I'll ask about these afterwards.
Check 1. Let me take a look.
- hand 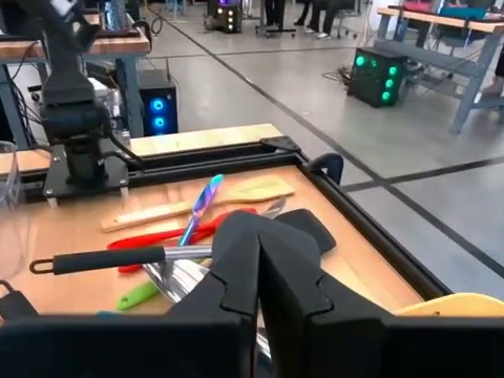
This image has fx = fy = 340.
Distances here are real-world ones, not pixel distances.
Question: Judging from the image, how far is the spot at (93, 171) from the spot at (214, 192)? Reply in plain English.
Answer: ~0.2 meters

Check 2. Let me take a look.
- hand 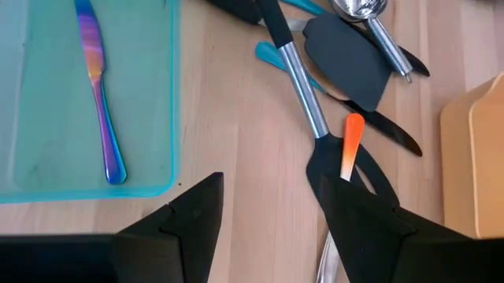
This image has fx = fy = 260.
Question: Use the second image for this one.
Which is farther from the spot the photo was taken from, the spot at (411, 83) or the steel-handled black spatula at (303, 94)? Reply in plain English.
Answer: The spot at (411, 83), I'd say.

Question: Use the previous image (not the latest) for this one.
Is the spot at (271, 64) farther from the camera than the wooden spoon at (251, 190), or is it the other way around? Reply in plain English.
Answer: The spot at (271, 64) sits farther back.

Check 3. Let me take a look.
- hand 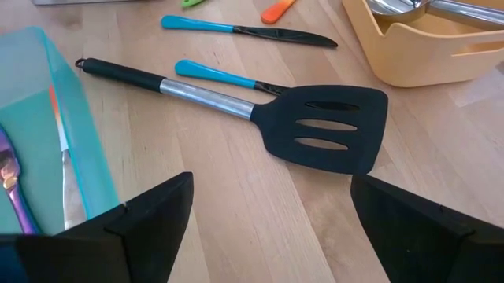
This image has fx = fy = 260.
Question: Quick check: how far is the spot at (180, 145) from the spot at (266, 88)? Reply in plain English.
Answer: My estimate is 0.1 meters.

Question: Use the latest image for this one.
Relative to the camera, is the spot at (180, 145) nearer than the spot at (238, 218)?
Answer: nope

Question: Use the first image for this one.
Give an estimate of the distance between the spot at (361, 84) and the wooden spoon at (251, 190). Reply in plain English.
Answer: It comes to 3.4 meters.

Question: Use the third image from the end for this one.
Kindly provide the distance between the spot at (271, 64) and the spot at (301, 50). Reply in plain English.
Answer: ~1.0 meters

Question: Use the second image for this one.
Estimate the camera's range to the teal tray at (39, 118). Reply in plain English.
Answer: The teal tray at (39, 118) sits about 0.3 meters away.

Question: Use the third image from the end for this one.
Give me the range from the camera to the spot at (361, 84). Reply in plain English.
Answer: Approximately 3.6 meters.

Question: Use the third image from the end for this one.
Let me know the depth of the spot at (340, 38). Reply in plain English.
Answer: 5.8 meters.

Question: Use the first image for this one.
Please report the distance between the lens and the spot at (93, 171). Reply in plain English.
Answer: It's roughly 0.5 meters from the lens.

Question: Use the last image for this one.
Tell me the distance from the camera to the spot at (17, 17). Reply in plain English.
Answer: About 0.4 meters.

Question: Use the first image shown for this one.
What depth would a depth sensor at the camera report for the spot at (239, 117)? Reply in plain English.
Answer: About 3.1 meters from the camera.

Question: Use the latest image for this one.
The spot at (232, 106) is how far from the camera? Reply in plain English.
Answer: The spot at (232, 106) sits about 0.3 meters away.

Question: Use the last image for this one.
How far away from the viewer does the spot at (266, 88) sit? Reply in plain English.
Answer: 0.3 meters, roughly.

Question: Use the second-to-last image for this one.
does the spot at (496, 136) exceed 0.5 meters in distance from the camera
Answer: nope

